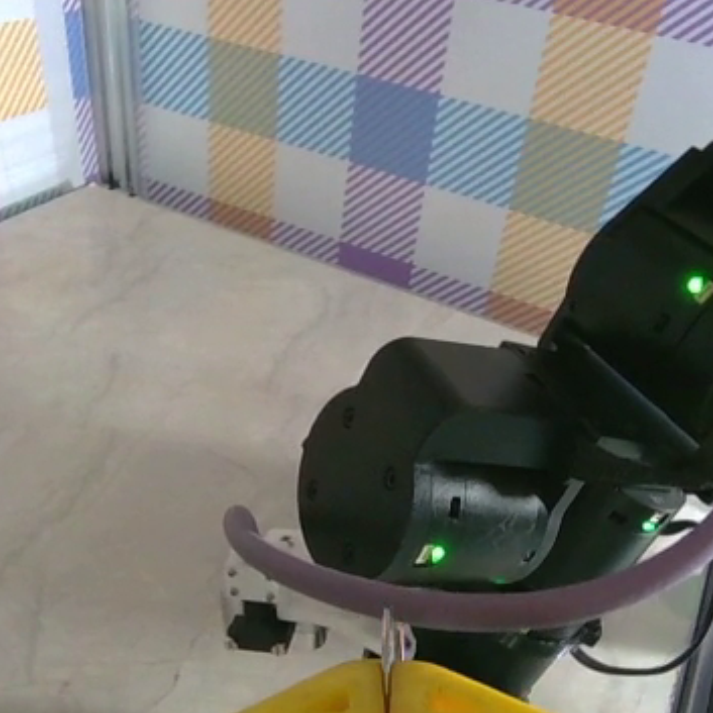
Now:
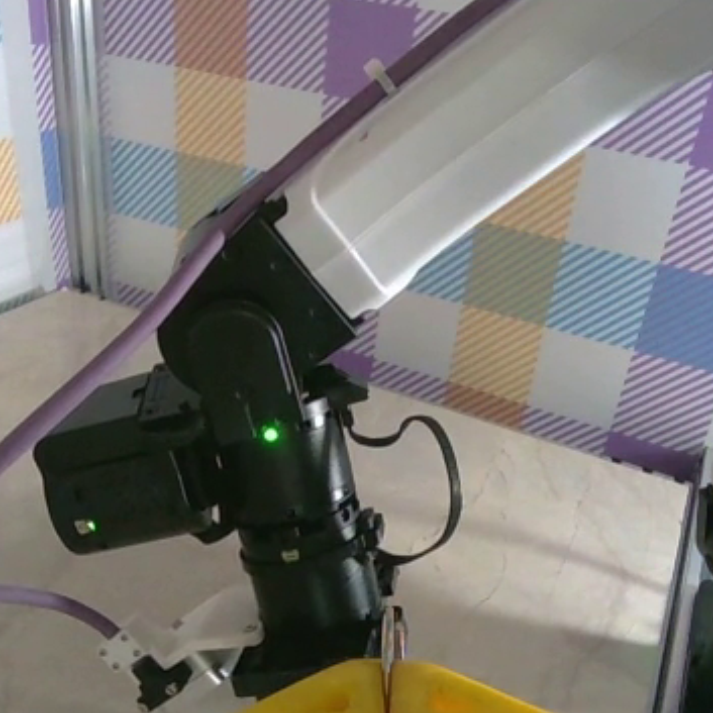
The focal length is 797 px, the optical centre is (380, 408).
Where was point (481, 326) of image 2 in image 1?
[528, 233]
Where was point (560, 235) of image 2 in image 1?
[619, 135]
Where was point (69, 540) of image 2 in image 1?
moved
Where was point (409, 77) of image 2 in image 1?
moved
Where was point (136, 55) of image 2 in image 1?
out of view
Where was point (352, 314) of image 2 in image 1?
moved
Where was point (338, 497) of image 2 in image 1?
moved
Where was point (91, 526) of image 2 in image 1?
moved
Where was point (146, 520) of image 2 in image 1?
moved
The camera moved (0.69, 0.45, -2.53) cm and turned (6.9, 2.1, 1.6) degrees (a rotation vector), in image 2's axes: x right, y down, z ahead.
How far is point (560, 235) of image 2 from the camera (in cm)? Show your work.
In image 1: (619, 135)
Lens distortion: small
Without the rotation = (619, 135) rotated by (-6.9, -2.1, -1.6) degrees = (574, 235)
Disparity in x = 574 - 560 = 14 px
Pixels from centre = 574 - 380 = 194 px
Depth = (focal length * move right - pixels from centre * move ahead) / disparity = (797 * 0.69 - 194 * (-2.53)) / 14 = (549.93 - (-490.82)) / 14 = 1040.75 / 14 = 74.3 cm
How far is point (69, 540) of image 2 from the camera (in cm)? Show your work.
In image 1: it moved, so can't triangulate
Estimated depth ~ 33.3 cm
